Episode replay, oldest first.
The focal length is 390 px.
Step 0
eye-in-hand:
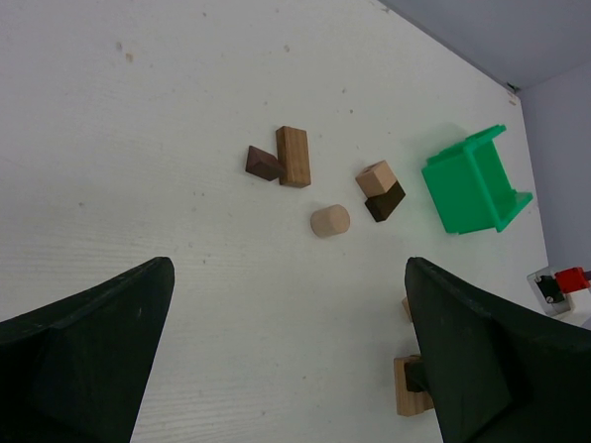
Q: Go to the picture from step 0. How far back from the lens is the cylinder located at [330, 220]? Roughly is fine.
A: 38 centimetres
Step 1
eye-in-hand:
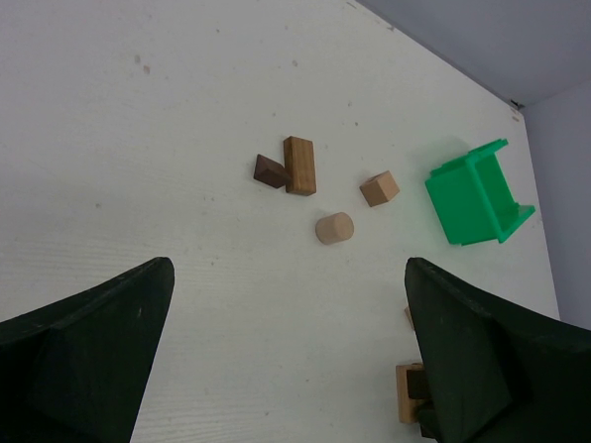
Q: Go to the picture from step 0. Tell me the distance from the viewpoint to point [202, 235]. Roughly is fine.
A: 33 centimetres
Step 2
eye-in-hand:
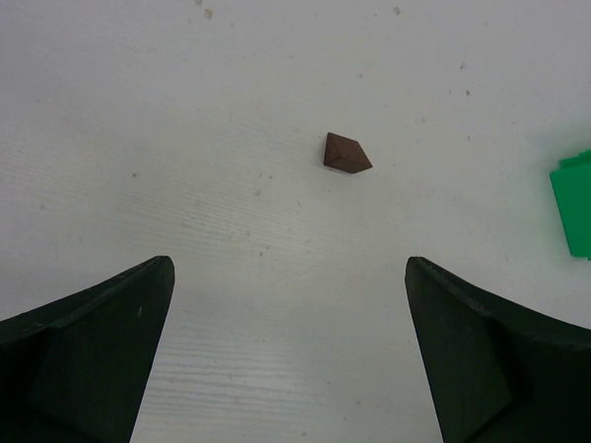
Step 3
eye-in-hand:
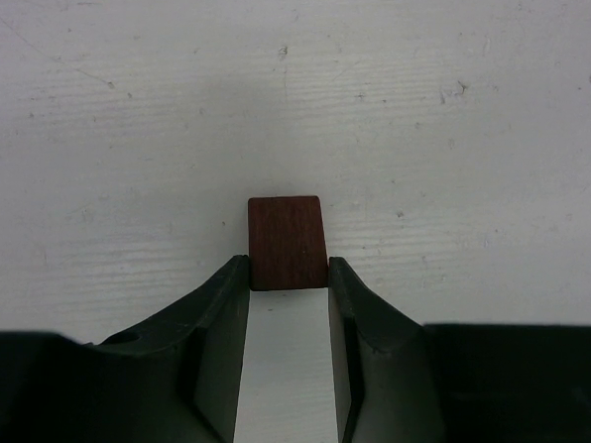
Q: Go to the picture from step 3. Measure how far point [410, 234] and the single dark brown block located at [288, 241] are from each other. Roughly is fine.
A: 6 centimetres
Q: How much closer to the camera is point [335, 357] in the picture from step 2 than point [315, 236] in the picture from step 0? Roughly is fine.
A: 10 centimetres
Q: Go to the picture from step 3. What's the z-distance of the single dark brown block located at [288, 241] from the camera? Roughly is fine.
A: 15 centimetres
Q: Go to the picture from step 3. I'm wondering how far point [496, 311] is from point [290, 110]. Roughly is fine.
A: 14 centimetres
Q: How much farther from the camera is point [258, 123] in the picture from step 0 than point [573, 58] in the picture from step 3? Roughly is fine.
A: 23 centimetres
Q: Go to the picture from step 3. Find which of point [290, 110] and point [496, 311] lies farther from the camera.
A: point [496, 311]
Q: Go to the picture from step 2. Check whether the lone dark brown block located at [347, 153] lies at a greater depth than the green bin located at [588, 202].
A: no
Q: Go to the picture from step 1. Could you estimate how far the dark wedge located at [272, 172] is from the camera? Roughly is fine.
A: 37 centimetres
